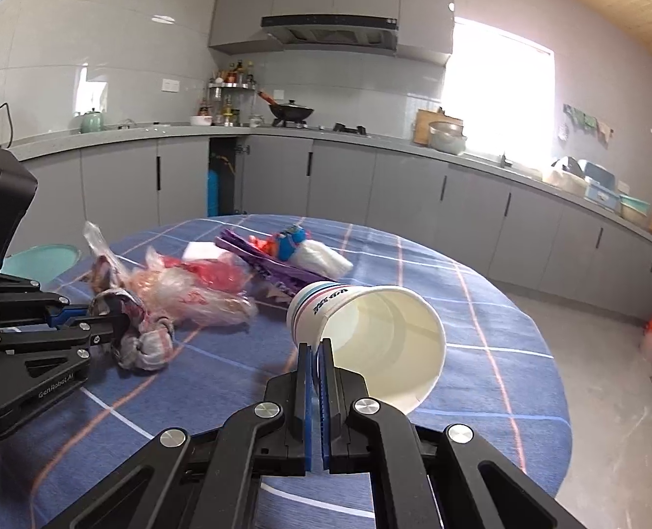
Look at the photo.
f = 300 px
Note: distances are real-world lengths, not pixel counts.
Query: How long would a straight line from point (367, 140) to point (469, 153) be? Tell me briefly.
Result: Looks like 3.1 ft.
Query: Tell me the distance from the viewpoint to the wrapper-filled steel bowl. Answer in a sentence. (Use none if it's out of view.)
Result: none
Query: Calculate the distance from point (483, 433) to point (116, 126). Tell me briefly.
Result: approx 6.2 ft
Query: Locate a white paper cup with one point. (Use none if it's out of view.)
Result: (377, 330)
